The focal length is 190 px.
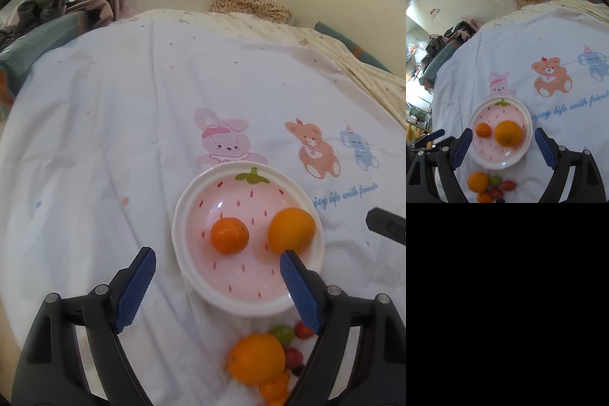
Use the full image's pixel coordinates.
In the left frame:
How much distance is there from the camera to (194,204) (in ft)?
0.770

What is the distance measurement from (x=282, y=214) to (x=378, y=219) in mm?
120

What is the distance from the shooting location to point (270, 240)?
21.8 centimetres

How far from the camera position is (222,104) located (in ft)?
1.045

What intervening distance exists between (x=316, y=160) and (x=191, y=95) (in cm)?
25.6

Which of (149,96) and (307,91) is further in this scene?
(307,91)

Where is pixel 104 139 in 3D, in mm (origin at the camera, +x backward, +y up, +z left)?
(-248, 93, 148)

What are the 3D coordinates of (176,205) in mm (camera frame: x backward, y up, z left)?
(-219, -3, 30)

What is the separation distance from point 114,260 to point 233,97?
0.339 m

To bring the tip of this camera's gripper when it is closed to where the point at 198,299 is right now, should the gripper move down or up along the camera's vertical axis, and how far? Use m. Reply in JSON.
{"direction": "down", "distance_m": 0.072}

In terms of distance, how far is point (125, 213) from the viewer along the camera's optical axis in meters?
0.217

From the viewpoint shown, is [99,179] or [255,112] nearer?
[99,179]

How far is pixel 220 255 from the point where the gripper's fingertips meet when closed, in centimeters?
9.9

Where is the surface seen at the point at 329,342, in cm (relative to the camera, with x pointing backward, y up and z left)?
(-4.0, -4.6, -4.0)

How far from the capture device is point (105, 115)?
263 millimetres

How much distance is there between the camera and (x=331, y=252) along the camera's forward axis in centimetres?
23.1

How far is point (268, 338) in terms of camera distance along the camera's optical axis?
0.521 feet

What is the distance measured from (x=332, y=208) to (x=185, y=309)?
26.5cm

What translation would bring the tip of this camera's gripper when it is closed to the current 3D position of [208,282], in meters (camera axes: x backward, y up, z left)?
(-0.065, -0.052, 0.005)

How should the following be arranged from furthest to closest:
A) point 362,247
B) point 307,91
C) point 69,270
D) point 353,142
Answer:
1. point 307,91
2. point 353,142
3. point 362,247
4. point 69,270

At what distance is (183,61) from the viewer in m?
0.346

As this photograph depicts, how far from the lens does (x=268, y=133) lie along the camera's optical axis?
30.5 centimetres

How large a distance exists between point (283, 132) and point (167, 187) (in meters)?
0.229

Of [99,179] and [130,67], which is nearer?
[99,179]

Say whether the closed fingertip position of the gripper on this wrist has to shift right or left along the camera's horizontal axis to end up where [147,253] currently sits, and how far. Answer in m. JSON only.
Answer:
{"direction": "left", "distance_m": 0.042}

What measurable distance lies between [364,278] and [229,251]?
0.805ft

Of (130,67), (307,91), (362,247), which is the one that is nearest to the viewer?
(362,247)
